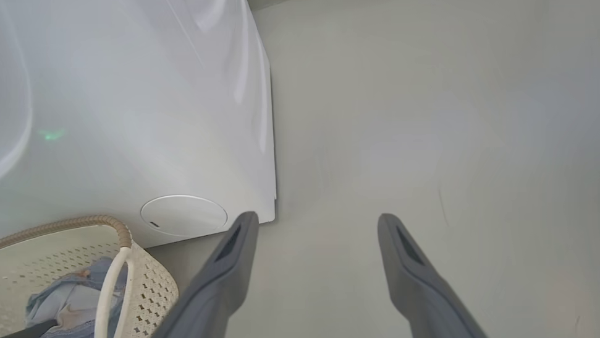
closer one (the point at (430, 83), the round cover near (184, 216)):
round cover near (184, 216)
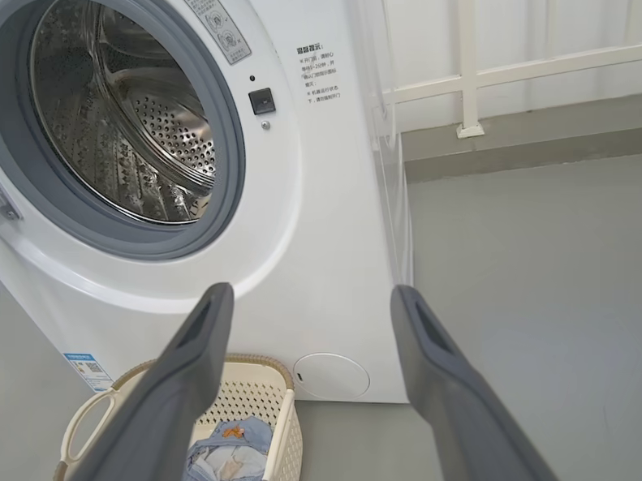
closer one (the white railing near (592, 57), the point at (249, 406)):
point at (249, 406)
